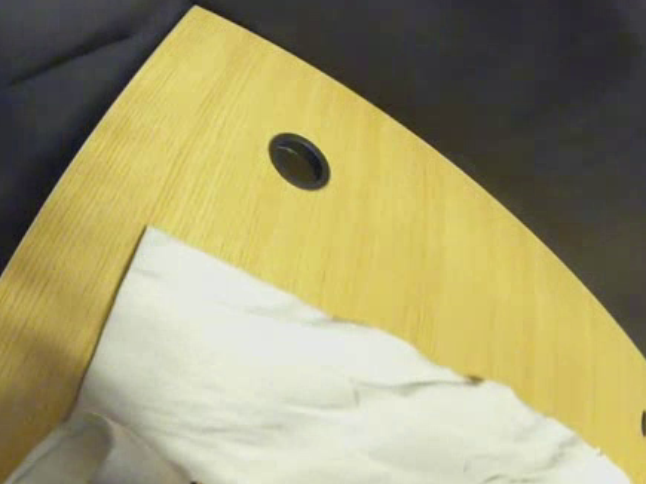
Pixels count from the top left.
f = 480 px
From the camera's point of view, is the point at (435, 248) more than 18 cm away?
yes

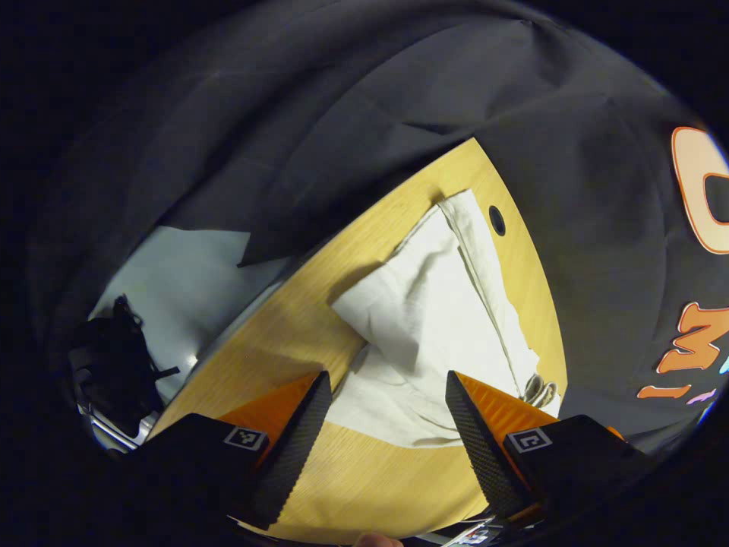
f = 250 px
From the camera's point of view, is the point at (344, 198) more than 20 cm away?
yes

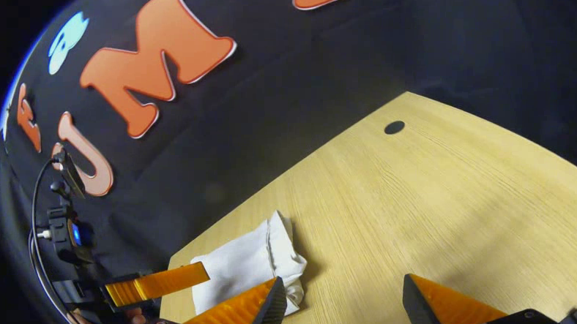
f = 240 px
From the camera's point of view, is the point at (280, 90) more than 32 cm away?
yes

